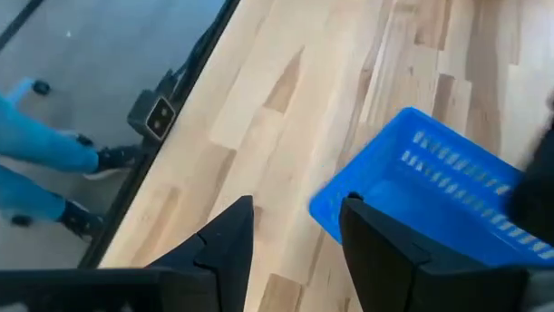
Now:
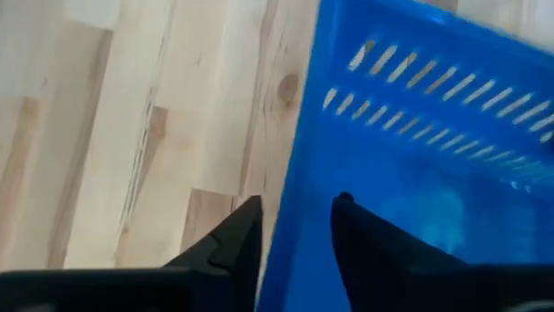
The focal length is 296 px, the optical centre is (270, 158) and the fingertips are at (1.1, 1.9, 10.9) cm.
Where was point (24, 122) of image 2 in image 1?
[167, 204]
